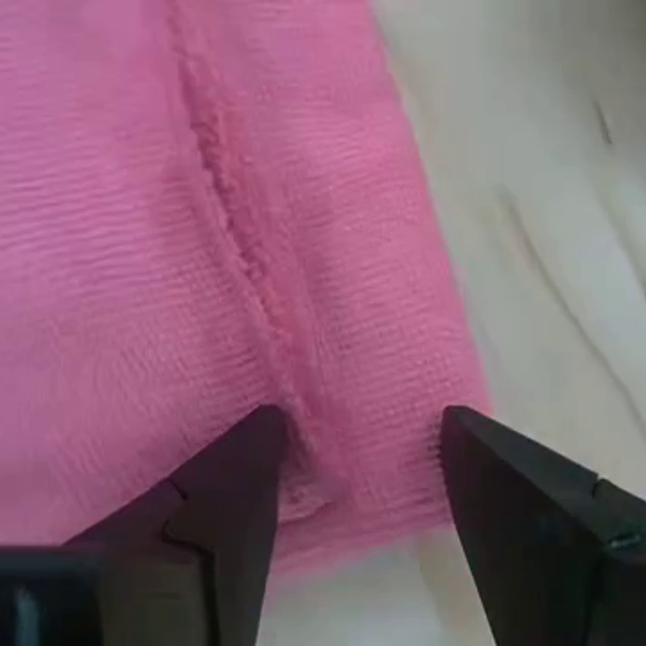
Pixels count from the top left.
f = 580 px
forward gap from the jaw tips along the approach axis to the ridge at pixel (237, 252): 0.024m
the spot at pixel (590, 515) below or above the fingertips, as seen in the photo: Below
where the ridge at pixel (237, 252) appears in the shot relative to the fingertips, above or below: Above
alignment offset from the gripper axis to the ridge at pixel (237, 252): Left by 0.025m and up by 0.027m
